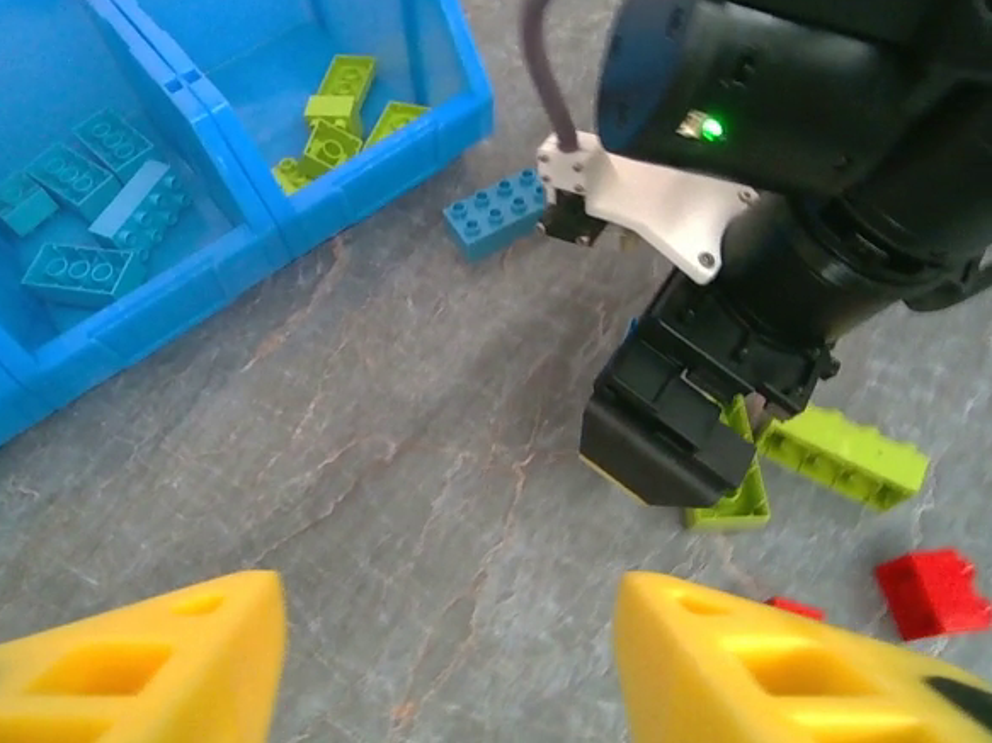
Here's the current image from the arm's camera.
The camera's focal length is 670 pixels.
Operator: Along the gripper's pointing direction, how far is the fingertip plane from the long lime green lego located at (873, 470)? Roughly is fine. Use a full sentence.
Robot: The approach depth from the fingertips to the long lime green lego located at (873, 470) is about 0.17 m.
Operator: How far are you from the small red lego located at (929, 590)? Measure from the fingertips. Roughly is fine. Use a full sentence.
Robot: From the fingertips, the distance to the small red lego located at (929, 590) comes to 0.27 m.
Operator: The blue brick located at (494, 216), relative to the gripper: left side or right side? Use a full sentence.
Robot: In the photo, the blue brick located at (494, 216) is found to the right of the gripper.
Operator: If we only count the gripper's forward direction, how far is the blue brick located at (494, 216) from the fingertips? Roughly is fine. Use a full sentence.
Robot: To be level with the blue brick located at (494, 216), the gripper must still advance 0.33 m.
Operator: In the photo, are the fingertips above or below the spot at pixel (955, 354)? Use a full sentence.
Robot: In the photo, the fingertips are below the spot at pixel (955, 354).
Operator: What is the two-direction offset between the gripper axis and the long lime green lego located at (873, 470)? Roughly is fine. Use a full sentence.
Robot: To line the gripper up with the long lime green lego located at (873, 470) in its own frame, it should move 0.19 m to the right and 0.10 m down.
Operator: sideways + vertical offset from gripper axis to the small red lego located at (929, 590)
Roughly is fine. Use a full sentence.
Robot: To center the small red lego located at (929, 590) on the tool axis, the gripper moves 0.19 m to the right and 0.13 m down.
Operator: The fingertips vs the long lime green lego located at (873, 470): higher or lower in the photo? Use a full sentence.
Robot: In the photo, the fingertips appear lower than the long lime green lego located at (873, 470).
